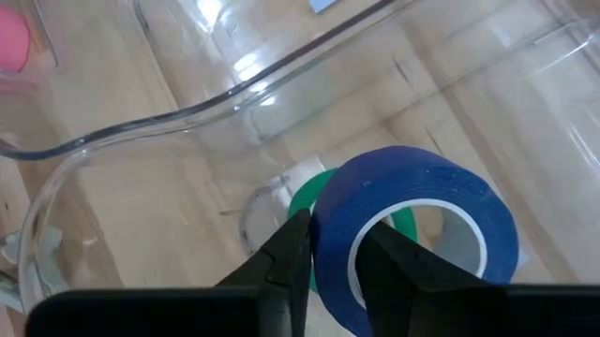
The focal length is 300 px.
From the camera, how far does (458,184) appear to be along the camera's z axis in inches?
3.45

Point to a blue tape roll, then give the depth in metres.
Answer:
[423,191], 0.087 metres

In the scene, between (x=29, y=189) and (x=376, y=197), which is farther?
(x=29, y=189)

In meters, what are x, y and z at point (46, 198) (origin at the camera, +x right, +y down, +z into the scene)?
(-0.179, 0.020, 0.208)

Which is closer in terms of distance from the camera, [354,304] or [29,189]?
[354,304]

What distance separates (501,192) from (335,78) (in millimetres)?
107

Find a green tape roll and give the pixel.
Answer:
(305, 196)

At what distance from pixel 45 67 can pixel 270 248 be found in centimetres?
24.7

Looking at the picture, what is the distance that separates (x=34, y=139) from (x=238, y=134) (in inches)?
6.09

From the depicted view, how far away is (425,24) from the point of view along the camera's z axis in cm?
16.9

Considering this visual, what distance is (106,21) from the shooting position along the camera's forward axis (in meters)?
0.21

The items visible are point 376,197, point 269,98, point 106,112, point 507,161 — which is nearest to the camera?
point 376,197

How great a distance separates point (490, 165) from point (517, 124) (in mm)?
25

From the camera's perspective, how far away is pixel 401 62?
6.69 inches

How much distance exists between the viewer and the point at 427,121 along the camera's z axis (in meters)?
0.17

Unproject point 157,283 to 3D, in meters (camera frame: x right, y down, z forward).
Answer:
(-0.091, 0.071, 0.188)

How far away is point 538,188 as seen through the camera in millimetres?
151

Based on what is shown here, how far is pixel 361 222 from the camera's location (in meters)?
0.09

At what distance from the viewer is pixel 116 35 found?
8.24 inches
